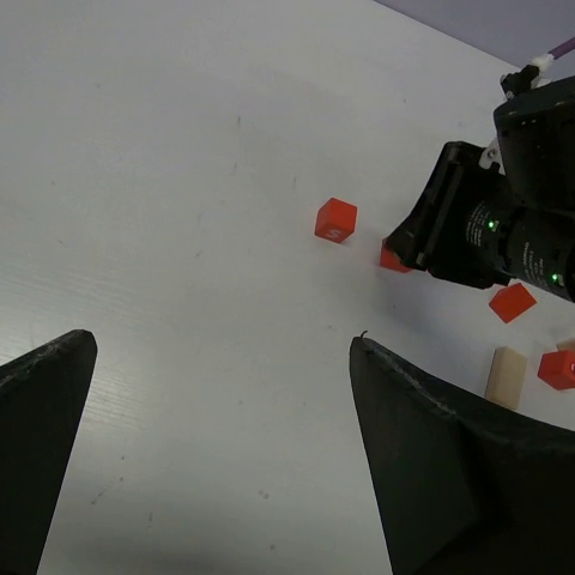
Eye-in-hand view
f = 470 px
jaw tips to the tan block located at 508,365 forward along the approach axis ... 16.7 cm.
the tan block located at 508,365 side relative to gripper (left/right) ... Right.
